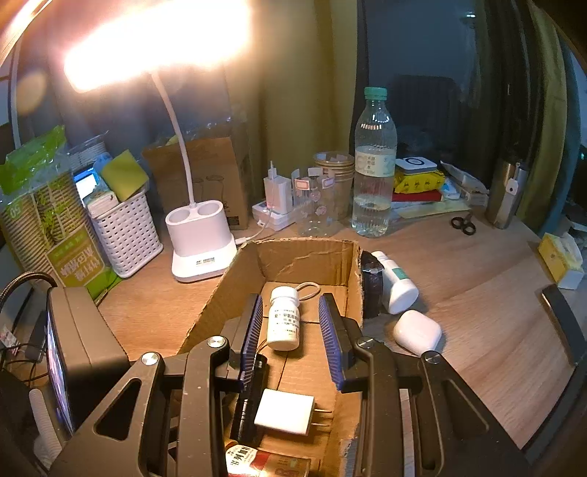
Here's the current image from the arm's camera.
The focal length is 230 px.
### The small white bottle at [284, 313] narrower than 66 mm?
Yes

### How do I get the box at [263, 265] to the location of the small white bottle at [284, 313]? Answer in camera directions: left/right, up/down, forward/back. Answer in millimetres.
26 to the right, then 39 down, then 62 back

